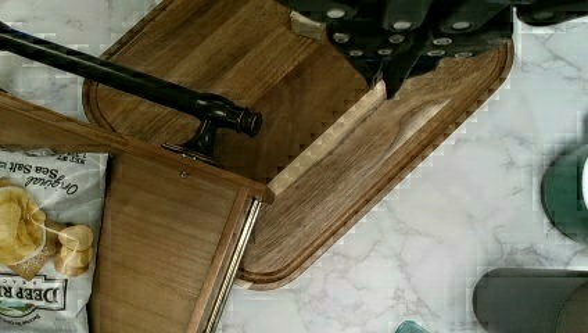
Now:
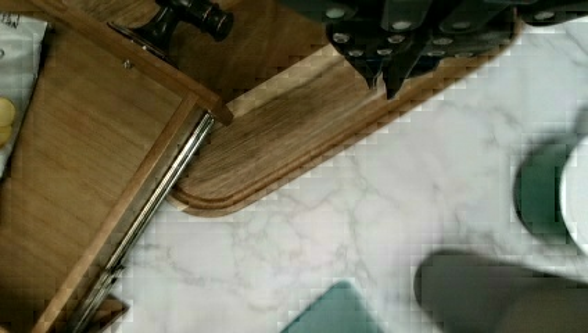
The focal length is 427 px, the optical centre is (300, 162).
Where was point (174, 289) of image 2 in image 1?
out of view
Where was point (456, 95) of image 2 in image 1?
[468, 129]
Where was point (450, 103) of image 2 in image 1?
[463, 139]
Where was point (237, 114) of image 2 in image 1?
[278, 191]
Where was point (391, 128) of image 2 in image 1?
[416, 173]
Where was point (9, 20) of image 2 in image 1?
[77, 158]
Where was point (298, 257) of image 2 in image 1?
[361, 309]
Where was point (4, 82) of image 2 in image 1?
[81, 211]
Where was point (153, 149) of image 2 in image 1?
[220, 241]
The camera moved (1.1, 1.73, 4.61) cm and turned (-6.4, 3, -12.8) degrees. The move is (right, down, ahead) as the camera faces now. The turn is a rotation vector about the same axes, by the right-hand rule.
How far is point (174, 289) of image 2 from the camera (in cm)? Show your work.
Same point in image 1: out of view, so can't triangulate
Depth by eye ≈ 39.0 cm
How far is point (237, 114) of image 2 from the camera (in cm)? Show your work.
Same point in image 1: (278, 191)
Lens distortion: small
Corrected for the turn = (278, 191) rotated by (6.4, -3, 12.8) degrees = (255, 136)
Shift in y = 136 - 114 = 22 px
Pixels from centre = 136 - 162 = -26 px
Depth = (focal length · move down - pixels from centre · move ahead) / shift = (427 · 1.73 - (-26) · 4.61) / 22 = (738.71 - (-119.86)) / 22 = 858.57 / 22 = 39.0 cm
